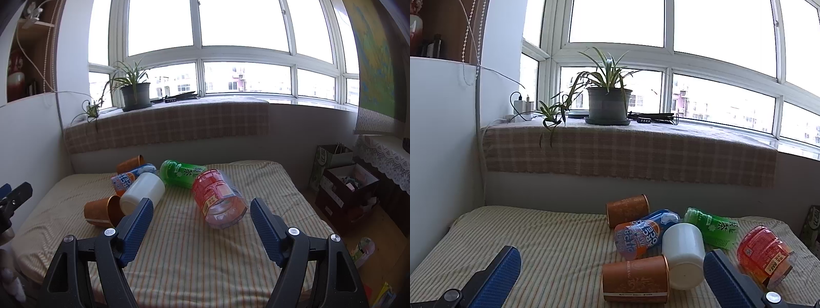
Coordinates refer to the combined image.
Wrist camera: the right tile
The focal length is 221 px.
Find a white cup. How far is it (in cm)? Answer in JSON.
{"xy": [682, 256], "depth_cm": 28.3}
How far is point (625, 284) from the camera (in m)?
0.257
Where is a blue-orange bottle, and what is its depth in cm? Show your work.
Position in the image: (641, 234)
Edges: (642, 217), (654, 247)
Size in the image = √((654 - 642)² + (247 - 217)²) = 32 px
Real size ≈ 5.6 cm
Distance from the camera = focal length · real size / size in the image = 221 · 5.6 / 32 = 38.7 cm
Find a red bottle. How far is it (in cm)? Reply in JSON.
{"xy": [764, 256], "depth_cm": 27.9}
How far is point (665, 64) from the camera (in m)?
1.140
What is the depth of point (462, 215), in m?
0.512
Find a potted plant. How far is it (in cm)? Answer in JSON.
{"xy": [608, 103], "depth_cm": 62.7}
